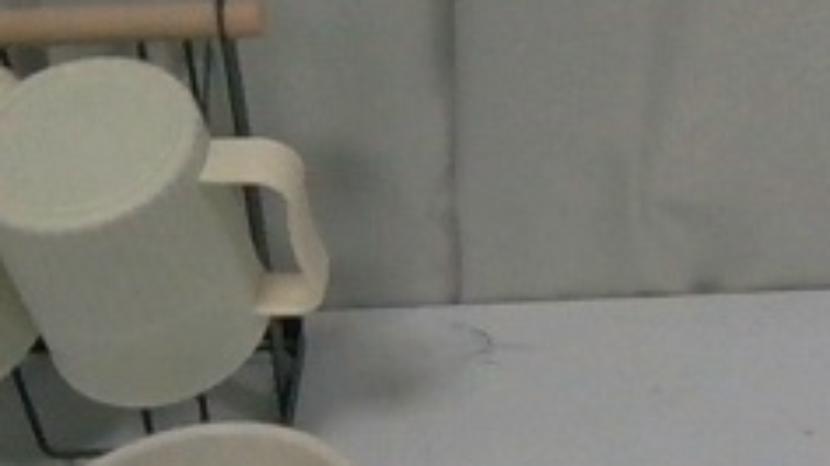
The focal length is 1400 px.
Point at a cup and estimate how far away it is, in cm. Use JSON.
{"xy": [96, 176], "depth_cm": 42.6}
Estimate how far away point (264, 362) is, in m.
0.592
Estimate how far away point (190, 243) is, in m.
0.446
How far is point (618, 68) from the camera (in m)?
0.572
